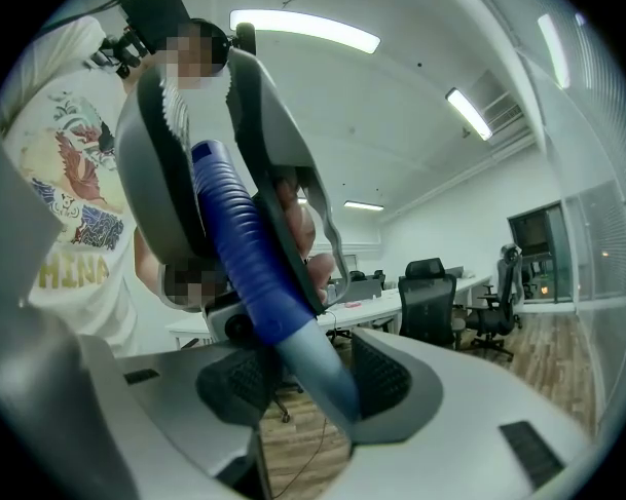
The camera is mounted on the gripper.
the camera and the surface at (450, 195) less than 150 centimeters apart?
no
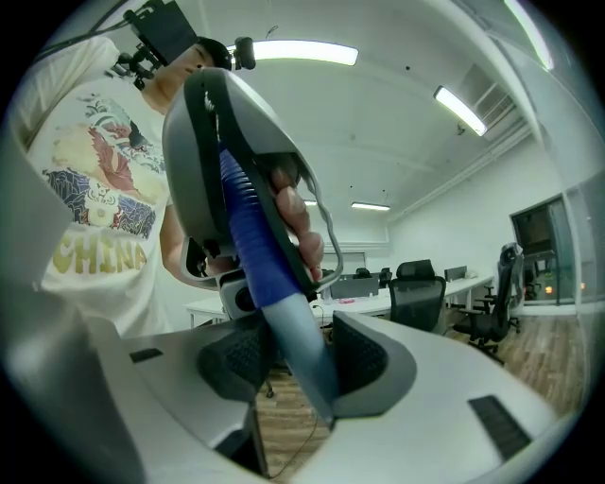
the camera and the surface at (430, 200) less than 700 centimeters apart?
yes
